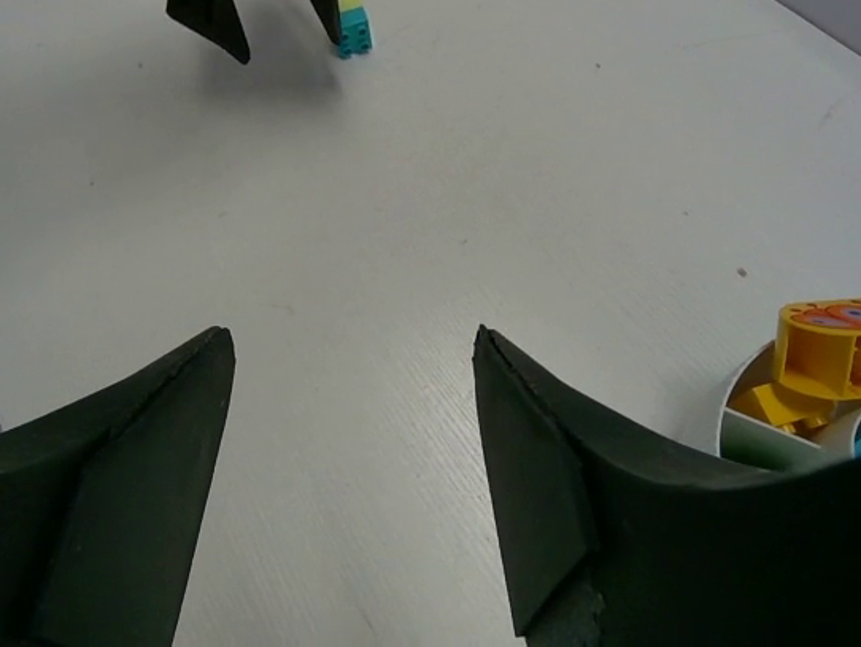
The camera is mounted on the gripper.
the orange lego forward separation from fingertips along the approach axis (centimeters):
7
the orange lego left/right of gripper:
right
